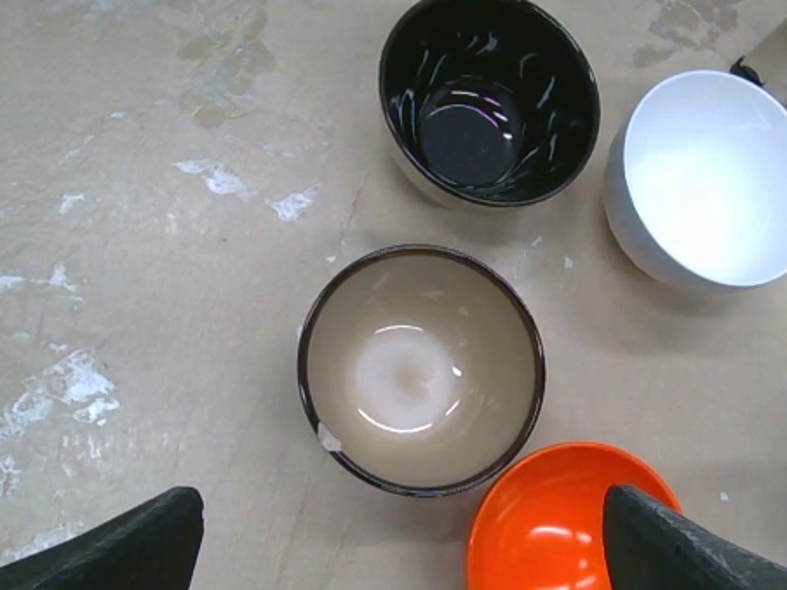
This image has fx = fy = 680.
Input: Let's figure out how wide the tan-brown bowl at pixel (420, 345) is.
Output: It measures about 11.0 centimetres.
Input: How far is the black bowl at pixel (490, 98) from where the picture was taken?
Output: Looks like 37.1 centimetres.
